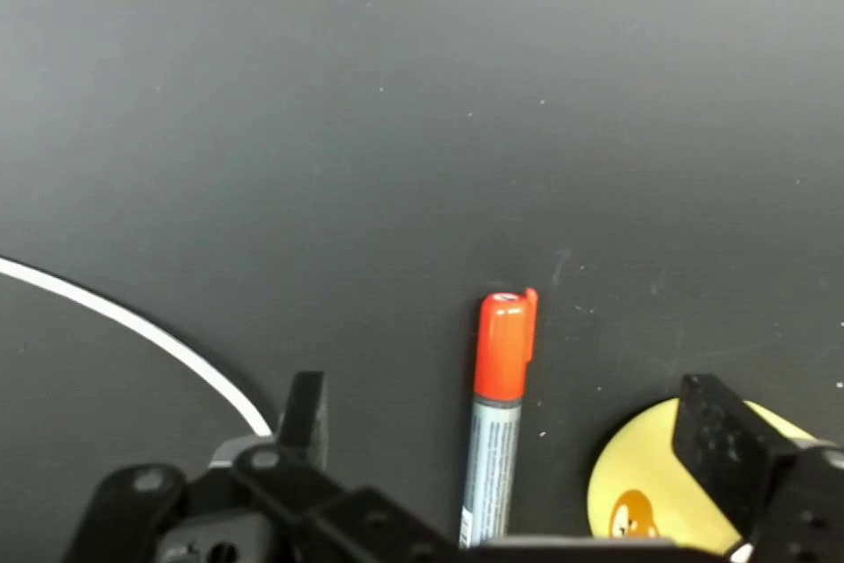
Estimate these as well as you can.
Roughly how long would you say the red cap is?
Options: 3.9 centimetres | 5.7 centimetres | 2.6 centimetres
3.9 centimetres
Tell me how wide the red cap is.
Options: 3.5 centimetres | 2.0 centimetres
2.0 centimetres
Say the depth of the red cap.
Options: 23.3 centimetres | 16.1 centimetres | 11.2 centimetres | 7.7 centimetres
23.3 centimetres
